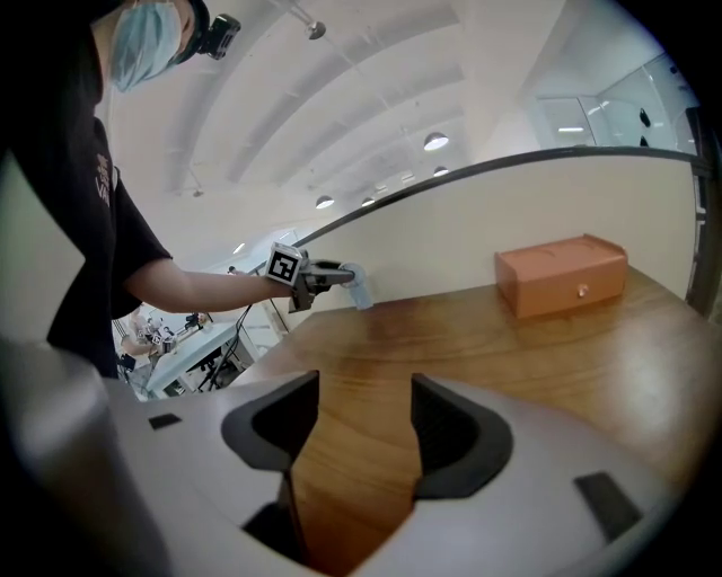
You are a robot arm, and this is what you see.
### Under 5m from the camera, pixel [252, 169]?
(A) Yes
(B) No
(A)

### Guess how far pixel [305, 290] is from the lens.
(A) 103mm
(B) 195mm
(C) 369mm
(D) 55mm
(C)

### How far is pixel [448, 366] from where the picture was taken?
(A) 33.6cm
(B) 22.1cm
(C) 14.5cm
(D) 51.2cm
(B)

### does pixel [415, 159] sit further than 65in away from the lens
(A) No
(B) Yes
(B)

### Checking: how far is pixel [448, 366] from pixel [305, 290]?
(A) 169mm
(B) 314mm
(B)

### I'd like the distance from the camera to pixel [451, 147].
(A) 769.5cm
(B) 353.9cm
(B)

